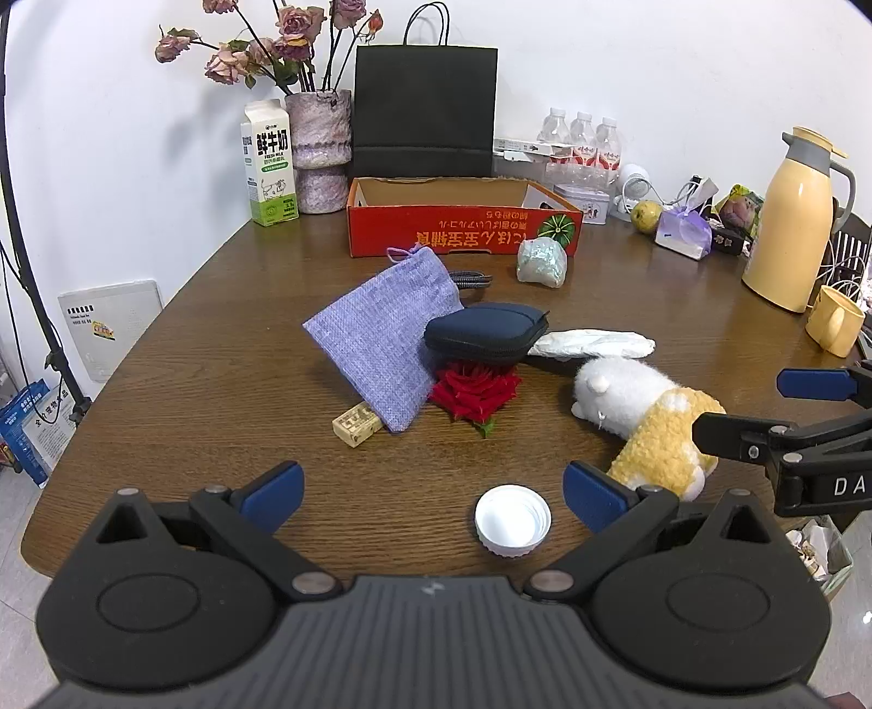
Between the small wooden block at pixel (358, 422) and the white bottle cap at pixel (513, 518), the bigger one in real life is the white bottle cap.
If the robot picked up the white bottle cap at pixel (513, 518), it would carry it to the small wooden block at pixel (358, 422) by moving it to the left in the frame.
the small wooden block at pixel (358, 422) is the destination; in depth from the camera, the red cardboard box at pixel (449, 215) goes closer
